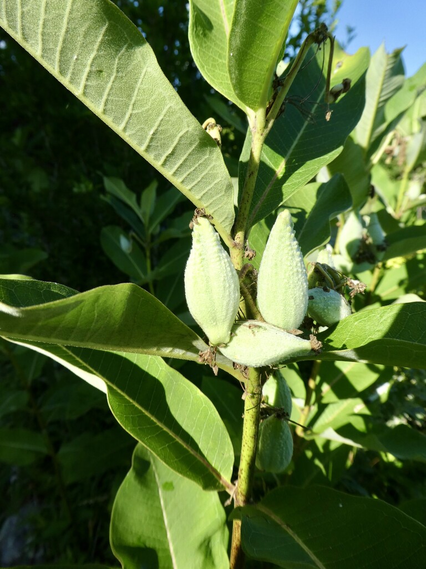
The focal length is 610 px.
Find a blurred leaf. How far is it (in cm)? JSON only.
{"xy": [305, 133], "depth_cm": 41.0}
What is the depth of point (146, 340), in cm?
31.9
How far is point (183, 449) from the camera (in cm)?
39.8
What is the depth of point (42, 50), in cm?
30.7
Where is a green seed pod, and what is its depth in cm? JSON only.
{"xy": [211, 283], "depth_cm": 31.0}
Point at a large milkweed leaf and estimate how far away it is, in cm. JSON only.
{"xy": [156, 410], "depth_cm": 39.3}
